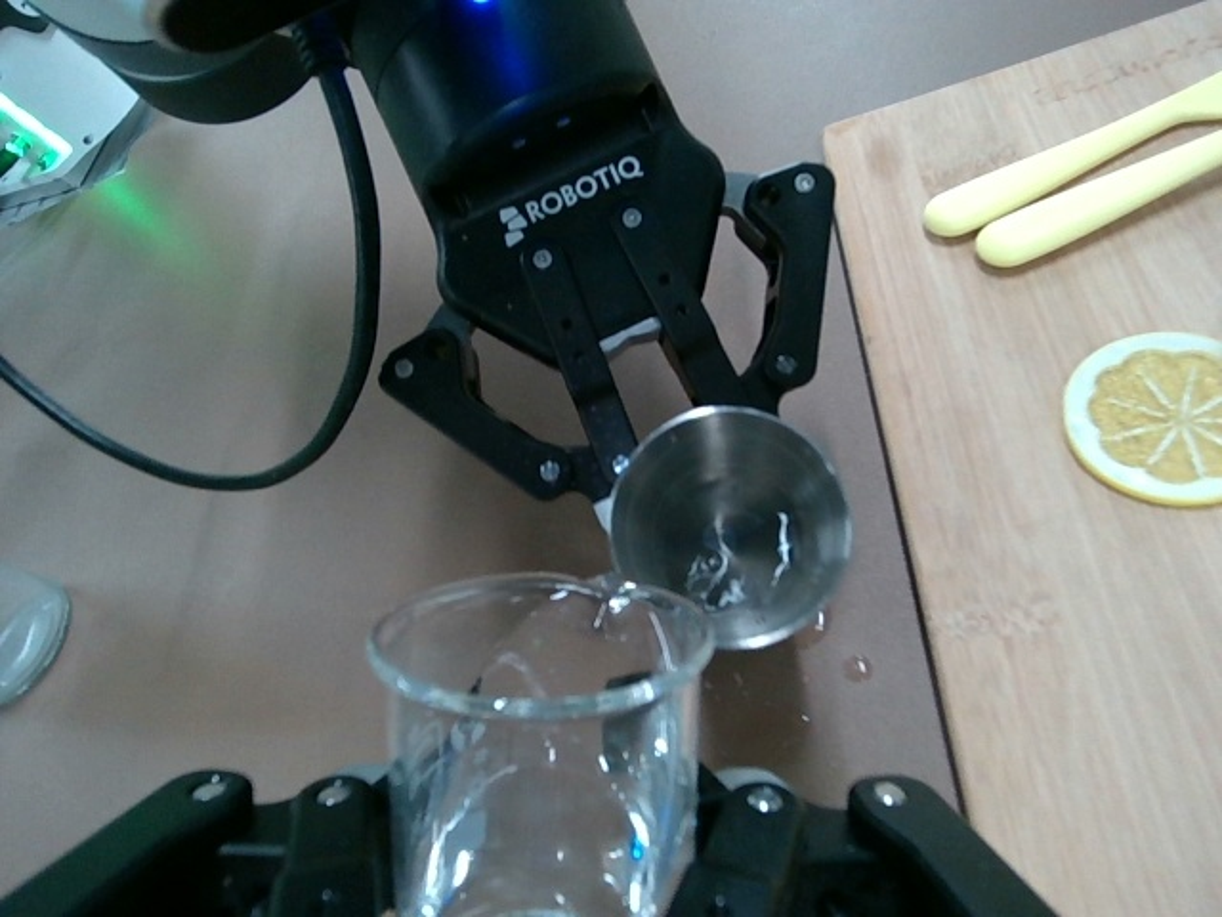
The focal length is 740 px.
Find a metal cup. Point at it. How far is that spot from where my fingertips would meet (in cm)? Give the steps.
Where the fingertips would meet: pixel (566, 730), depth ≈ 16.4 cm
Metal cup: pixel (732, 520), depth ≈ 17.2 cm
Ahead = object depth - fingertip depth = 17.2 - 16.4 = 0.8 cm
Right of the fingertips ≈ 3.8 cm
Down from the fingertips ≈ -4.6 cm
Straight-line distance = √(ahead² + right² + down²) = √(0.8² + 3.8² + (-4.6)²) = 6.0 cm
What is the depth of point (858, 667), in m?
0.241
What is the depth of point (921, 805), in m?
0.102
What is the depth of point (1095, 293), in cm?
25.1
